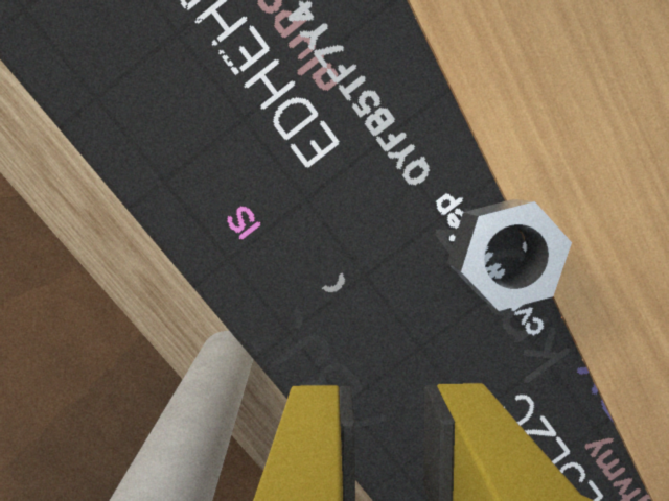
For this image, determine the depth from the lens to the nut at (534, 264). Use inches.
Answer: Approx. 5.4 in
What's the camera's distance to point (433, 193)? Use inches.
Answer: Approx. 5.6 in
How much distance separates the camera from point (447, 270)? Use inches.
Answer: Approx. 5.7 in
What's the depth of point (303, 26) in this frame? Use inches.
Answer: Approx. 5.3 in
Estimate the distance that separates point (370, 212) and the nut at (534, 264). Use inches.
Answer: Approx. 1.8 in
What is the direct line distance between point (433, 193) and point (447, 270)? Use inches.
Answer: Approx. 0.9 in
